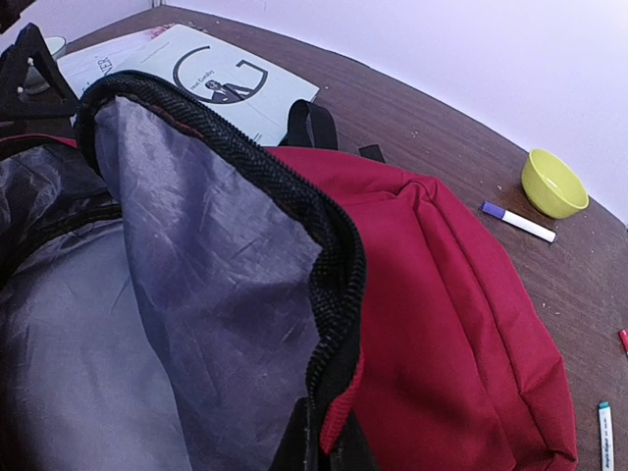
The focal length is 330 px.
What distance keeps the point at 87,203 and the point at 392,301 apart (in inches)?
9.44

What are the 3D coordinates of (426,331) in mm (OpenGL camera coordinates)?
(71, -65, -207)

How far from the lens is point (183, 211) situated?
0.373 ft

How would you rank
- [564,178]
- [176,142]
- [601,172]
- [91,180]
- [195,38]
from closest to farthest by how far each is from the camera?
1. [176,142]
2. [91,180]
3. [195,38]
4. [564,178]
5. [601,172]

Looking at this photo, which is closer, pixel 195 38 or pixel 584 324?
pixel 584 324

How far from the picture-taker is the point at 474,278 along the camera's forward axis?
0.237 meters

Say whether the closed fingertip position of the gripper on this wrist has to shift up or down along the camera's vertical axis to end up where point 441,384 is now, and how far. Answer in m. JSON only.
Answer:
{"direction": "down", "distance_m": 0.042}

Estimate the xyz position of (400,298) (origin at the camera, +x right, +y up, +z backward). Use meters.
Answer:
(0.056, -0.045, -0.220)

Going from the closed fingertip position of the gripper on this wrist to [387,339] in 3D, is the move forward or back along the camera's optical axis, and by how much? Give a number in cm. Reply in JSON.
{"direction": "forward", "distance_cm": 11.7}

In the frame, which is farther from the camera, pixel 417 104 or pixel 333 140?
pixel 417 104

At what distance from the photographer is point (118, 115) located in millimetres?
106

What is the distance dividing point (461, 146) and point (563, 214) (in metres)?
0.175

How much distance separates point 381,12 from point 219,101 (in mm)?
353

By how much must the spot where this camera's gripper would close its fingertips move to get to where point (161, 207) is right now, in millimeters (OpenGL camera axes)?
(-61, 64, -23)

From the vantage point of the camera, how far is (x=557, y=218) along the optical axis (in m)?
0.376

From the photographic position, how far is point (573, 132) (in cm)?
44.8

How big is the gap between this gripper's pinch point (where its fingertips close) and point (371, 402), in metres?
0.108

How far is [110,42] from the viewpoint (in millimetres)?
353

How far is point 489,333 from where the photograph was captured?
0.712ft

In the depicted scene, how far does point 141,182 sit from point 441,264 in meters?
0.217

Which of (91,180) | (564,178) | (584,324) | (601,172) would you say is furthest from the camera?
(601,172)

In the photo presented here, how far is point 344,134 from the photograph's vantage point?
1.278 ft

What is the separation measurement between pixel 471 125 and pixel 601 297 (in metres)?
0.337

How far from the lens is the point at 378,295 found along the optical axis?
0.733 feet

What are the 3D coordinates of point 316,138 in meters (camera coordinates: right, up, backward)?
(-0.002, 0.091, -0.312)

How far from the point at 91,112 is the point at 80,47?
1.776ft
